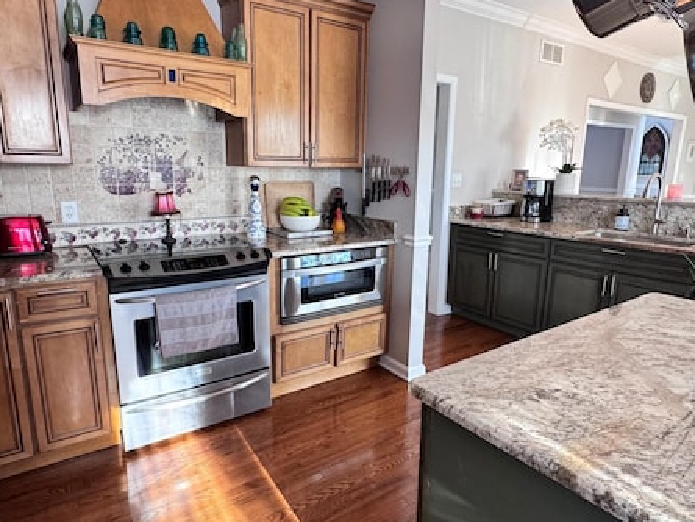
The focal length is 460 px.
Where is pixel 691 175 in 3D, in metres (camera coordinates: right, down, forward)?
(4.86, -1.20, 6.50)

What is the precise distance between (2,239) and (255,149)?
4.42ft

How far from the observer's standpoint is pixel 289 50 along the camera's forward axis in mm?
2714

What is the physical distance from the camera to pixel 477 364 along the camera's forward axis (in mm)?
1112

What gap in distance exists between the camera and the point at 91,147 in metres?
2.49

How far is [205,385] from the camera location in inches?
93.3

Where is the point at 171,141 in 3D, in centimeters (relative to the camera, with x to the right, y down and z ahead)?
(-105, -71, 273)

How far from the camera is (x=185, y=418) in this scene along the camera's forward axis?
91.5 inches

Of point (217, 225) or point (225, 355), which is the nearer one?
point (225, 355)

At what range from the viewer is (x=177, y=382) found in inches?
89.8

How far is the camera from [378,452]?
2236mm

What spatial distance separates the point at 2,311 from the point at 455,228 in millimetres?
3305

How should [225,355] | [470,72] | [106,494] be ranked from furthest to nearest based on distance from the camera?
[470,72]
[225,355]
[106,494]

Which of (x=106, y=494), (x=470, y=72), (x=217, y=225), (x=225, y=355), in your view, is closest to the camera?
(x=106, y=494)

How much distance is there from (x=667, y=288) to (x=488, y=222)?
144 centimetres

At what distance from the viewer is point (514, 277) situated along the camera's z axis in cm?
366

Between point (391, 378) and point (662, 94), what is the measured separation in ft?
18.6

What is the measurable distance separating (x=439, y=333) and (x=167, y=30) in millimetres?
2877

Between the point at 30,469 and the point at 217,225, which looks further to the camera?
the point at 217,225

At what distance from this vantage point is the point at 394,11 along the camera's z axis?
2.79 meters

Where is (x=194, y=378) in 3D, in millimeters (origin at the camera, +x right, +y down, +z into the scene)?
(-784, 604, 2331)

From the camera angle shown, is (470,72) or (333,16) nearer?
(333,16)

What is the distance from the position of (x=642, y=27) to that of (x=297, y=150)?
13.1 ft
